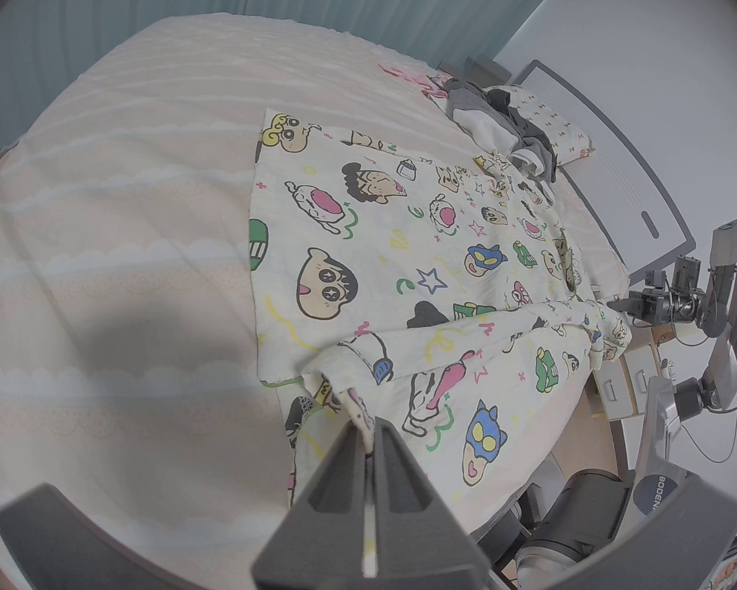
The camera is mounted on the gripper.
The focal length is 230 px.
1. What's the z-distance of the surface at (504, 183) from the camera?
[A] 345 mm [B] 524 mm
A
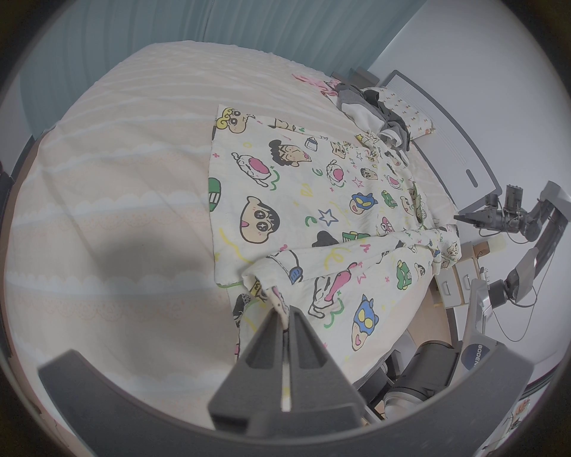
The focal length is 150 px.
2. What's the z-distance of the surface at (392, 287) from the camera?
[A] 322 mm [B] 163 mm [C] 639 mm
B
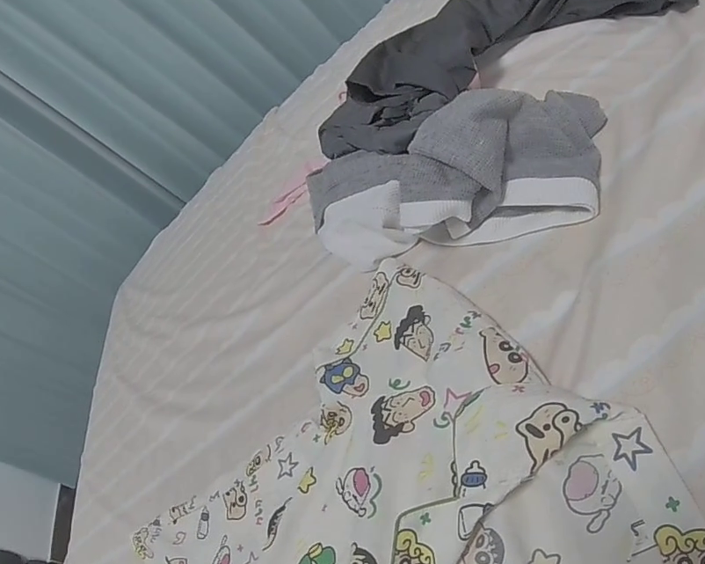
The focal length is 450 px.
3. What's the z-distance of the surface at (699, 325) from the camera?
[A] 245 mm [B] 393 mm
A
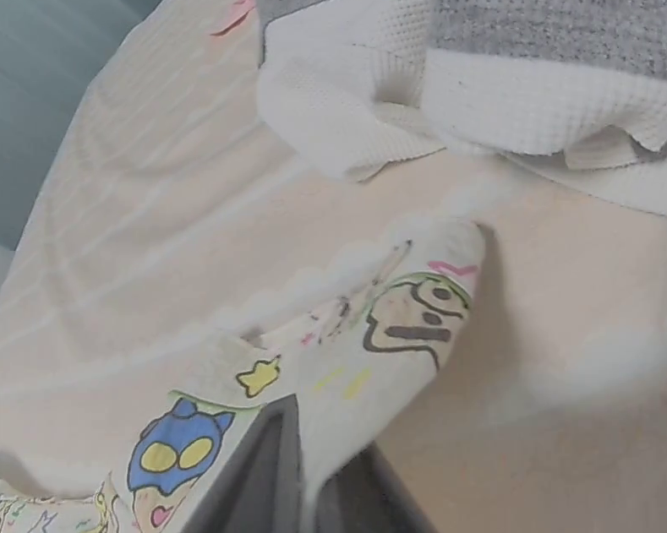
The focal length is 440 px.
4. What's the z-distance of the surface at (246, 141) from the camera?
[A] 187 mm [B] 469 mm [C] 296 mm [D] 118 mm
C
